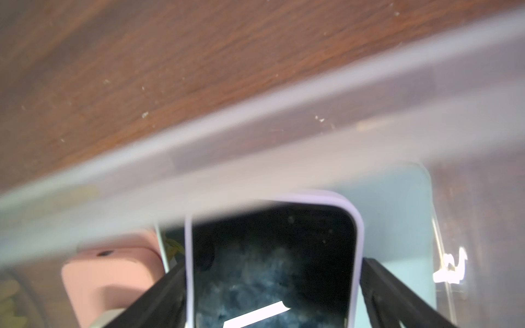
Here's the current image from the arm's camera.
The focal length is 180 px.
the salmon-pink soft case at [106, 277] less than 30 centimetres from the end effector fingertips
Yep
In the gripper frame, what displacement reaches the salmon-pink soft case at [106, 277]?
Left by 10.7 centimetres, down by 2.9 centimetres, forward by 1.4 centimetres
